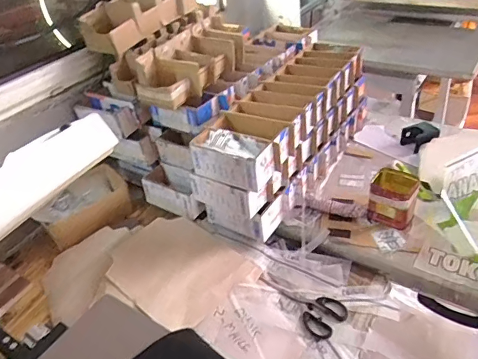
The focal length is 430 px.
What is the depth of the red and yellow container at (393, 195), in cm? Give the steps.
Opposite edges: (401, 171), (384, 225)
Real size ≈ 12.6 cm
Size in the image = √((401 − 384)² + (225 − 171)²) = 57 px
Depth = focal length × real size / size in the image = 430 × 12.6 / 57 = 95.1 cm
